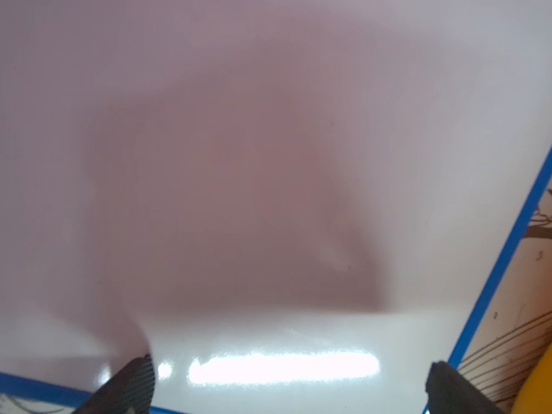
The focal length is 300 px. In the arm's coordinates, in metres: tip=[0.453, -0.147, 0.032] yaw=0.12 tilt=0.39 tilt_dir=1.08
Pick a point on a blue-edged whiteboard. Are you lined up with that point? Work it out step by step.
Blue-edged whiteboard: pixel (203, 133)
Going straight down, the gripper lands at: (283, 351)
Gap right in the picture ≈ -0.025 m
Gap up in the picture ≈ 0.072 m
Picture right, in the arm's axes = (cos(yaw), sin(yaw)) = (cos(0.12), sin(0.12)) = (0.993, 0.120)
Picture up, in the arm's axes = (-sin(yaw), cos(yaw)) = (-0.120, 0.993)
Move = gap right · picture right + gap up · picture up = -0.025 · (0.993, 0.120) + 0.072 · (-0.120, 0.993) = (-0.033, 0.068) m
Target = tip + move = (0.453, -0.147) + (-0.033, 0.068) = (0.420, -0.079) m
Length of the move = √((-0.033)² + 0.068²) = 0.076 m
Lined up (within 0.02 m)? 0.076 ≥ 0.02, so no
